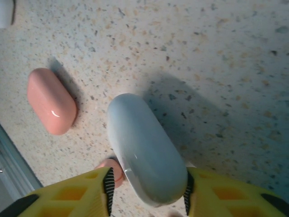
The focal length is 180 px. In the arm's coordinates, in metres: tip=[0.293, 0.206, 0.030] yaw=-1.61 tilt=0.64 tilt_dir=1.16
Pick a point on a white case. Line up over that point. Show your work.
White case: at (144, 144)
Going straight down, the gripper lands at: (147, 176)
Offset right in the image ≈ 0.005 m
Offset up in the image ≈ 0.022 m
Image right, in the arm's axes = (cos(yaw), sin(yaw)) = (cos(-1.61), sin(-1.61)) = (-0.039, -0.999)
Image up, in the arm's axes = (-sin(yaw), cos(yaw)) = (0.999, -0.039)
Move = offset right * image right + offset up * image up = 0.005 * (-0.039, -0.999) + 0.022 * (0.999, -0.039) = (0.022, -0.006) m
Goal = tip + move = (0.293, 0.206) + (0.022, -0.006) = (0.315, 0.200) m
Distance to move = sqrt(0.022^2 + (-0.006)^2) = 0.023 m
Already lined up (within 0.02 m)? 0.023 >= 0.02, so no
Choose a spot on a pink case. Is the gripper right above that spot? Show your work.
Pink case: at (51, 107)
Going straight down, the gripper lands at: (147, 176)
Offset right in the image ≈ -0.096 m
Offset up in the image ≈ 0.025 m
Image right, in the arm's axes = (cos(yaw), sin(yaw)) = (cos(-1.61), sin(-1.61)) = (-0.039, -0.999)
Image up, in the arm's axes = (-sin(yaw), cos(yaw)) = (0.999, -0.039)
Move = offset right * image right + offset up * image up = -0.096 * (-0.039, -0.999) + 0.025 * (0.999, -0.039) = (0.029, 0.095) m
Goal = tip + move = (0.293, 0.206) + (0.029, 0.095) = (0.322, 0.301) m
Distance to move = sqrt(0.029^2 + 0.095^2) = 0.099 m
Lined up (within 0.02 m)? 0.099 >= 0.02, so no
